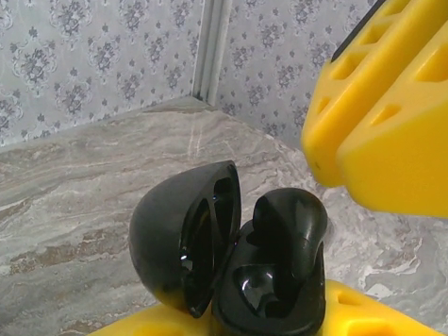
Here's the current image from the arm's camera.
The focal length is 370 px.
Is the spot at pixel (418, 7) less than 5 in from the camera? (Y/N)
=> Y.
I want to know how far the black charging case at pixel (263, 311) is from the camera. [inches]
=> It's 2.6 in away.
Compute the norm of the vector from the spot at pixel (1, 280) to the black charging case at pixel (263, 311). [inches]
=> Looks like 14.8 in.
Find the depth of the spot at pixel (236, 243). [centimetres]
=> Looks like 8.5 cm.
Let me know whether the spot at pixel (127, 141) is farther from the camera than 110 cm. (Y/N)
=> N.
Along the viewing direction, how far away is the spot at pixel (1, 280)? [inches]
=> 14.3 in or so.
